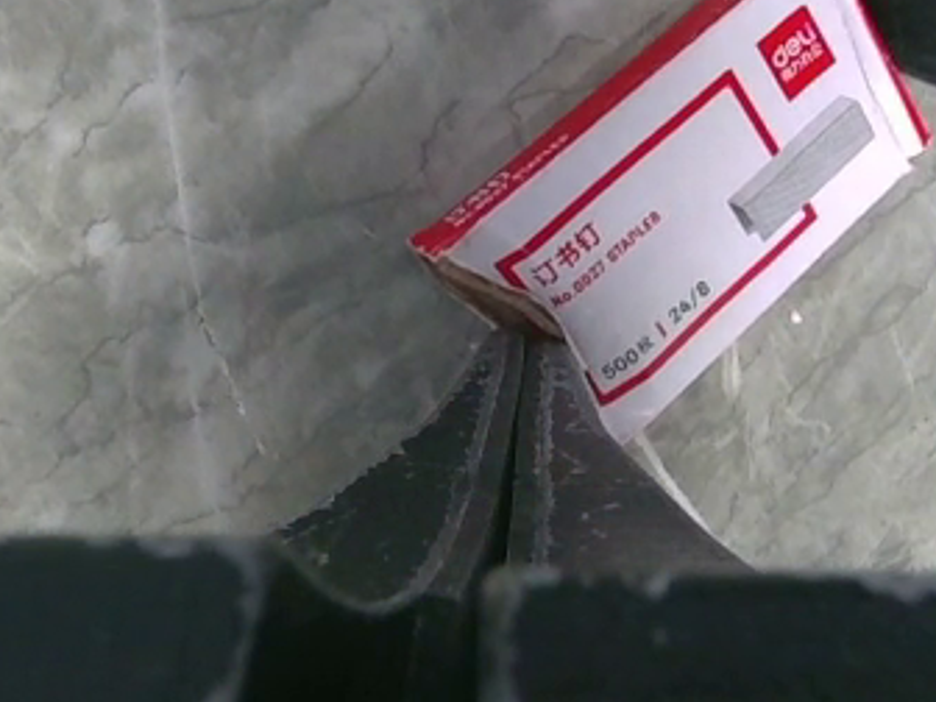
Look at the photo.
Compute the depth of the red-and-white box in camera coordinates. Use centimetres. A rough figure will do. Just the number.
15
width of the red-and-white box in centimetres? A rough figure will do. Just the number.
4
